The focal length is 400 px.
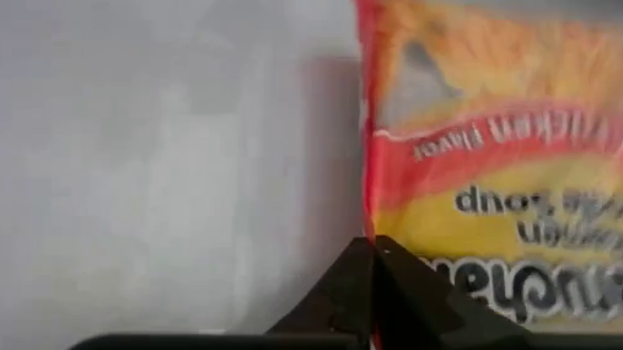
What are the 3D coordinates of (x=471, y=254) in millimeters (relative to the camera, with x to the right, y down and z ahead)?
(42, 21, 101)

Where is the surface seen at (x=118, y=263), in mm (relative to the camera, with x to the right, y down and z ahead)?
(-44, 20, 92)

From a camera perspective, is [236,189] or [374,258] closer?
[374,258]

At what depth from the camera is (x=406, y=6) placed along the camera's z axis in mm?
129

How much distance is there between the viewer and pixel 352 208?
0.402ft

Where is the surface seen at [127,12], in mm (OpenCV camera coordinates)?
(-54, -48, 120)

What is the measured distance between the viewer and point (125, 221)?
9.6 cm

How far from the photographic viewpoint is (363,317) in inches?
2.46

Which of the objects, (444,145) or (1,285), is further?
(444,145)

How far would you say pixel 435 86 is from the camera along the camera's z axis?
0.119m

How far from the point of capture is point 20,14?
0.108 meters

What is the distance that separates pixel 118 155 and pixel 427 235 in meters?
0.082

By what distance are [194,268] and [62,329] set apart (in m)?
0.029

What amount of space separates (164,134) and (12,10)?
50mm

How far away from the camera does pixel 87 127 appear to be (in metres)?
0.102

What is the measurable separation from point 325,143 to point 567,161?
73 mm

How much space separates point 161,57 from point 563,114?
12.3cm

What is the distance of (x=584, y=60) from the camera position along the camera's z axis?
0.423 ft

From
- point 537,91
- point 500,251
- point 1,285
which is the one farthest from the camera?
point 537,91

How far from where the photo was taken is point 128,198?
0.322ft

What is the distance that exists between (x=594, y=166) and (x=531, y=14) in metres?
0.153

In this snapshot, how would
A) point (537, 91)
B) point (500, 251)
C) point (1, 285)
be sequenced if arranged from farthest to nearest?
point (537, 91) → point (500, 251) → point (1, 285)

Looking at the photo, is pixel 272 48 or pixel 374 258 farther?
pixel 272 48
